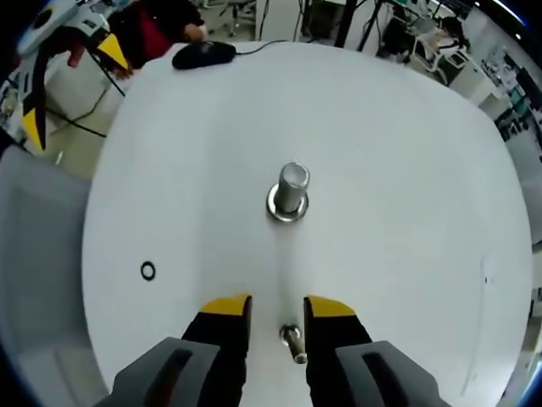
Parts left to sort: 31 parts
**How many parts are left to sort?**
31 parts

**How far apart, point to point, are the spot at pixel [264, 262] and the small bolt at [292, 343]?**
2.9 inches.

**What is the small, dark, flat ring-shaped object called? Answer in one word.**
Washer

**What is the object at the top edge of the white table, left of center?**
A black computer mouse

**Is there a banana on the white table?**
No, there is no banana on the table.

